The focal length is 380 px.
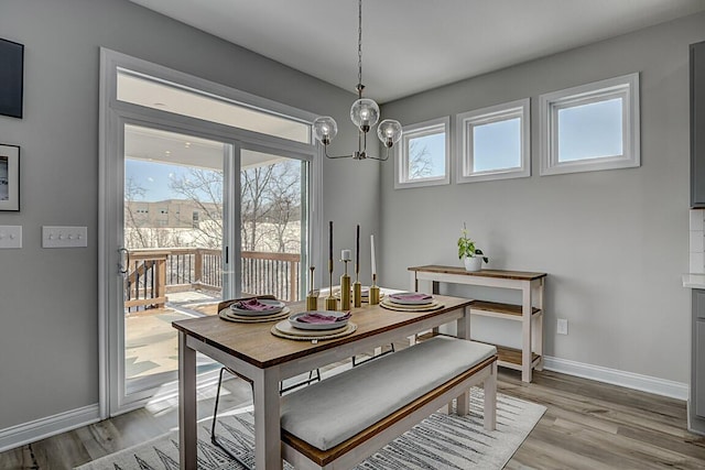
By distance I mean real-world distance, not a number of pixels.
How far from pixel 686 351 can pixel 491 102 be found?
2615 millimetres

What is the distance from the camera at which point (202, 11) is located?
2740 millimetres

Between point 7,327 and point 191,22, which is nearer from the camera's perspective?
point 7,327

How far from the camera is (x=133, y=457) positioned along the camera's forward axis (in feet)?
6.81

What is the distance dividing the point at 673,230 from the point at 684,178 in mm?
386

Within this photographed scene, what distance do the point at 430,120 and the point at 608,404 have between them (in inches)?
121

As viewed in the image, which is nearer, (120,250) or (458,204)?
(120,250)

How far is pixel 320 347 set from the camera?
59.4 inches

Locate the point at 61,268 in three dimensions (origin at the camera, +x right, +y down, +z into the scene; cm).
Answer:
(-180, 20, 236)

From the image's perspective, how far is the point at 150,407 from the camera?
267cm

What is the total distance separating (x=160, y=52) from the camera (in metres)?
2.78

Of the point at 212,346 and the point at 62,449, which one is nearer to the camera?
the point at 212,346

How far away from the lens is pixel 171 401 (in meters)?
2.77

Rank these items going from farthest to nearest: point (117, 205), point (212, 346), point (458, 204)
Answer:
point (458, 204) → point (117, 205) → point (212, 346)

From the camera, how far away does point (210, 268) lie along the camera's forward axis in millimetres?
3186

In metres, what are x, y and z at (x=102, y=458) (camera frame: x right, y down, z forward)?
(-1.35, 1.21, 2.07)

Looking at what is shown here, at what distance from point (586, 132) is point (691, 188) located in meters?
1.02

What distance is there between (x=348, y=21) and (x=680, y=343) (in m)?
3.46

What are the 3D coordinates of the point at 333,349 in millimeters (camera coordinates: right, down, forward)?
(-81, 480, 1599)

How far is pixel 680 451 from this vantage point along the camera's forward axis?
2.15 metres

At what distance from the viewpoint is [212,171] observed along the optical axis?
10.4 ft

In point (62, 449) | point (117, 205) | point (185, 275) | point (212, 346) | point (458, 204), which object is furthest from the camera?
point (458, 204)

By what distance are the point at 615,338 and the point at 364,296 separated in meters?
2.21
